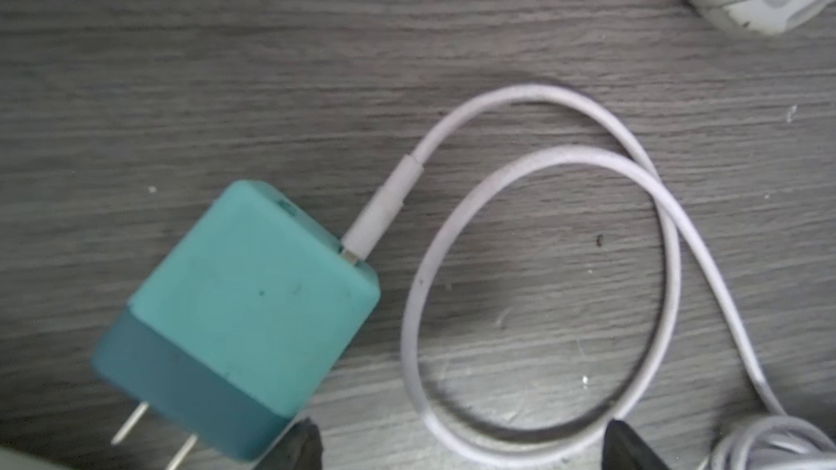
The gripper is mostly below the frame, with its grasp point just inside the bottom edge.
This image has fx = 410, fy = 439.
The small teal cube plug adapter lies roughly 5.4 cm from the fingertips.
